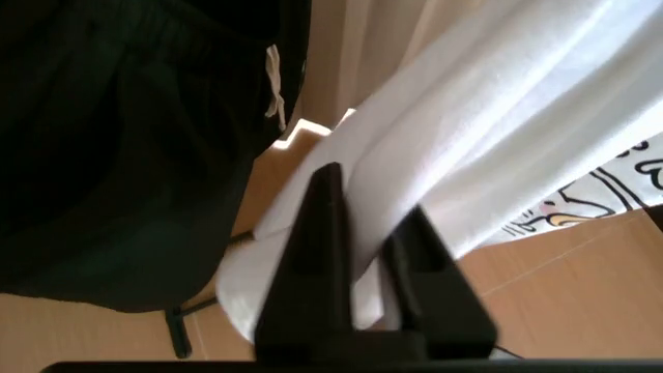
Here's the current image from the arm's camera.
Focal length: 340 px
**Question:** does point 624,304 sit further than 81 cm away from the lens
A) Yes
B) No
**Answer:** A)

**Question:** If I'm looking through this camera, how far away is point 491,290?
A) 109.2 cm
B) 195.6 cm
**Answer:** A)

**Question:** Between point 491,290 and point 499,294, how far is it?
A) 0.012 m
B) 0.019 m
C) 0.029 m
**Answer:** C)

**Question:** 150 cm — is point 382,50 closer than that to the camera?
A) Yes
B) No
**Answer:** A)

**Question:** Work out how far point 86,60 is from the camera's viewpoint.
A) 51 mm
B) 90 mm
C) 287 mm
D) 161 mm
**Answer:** D)

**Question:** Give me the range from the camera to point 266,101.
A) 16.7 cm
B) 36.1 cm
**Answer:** B)

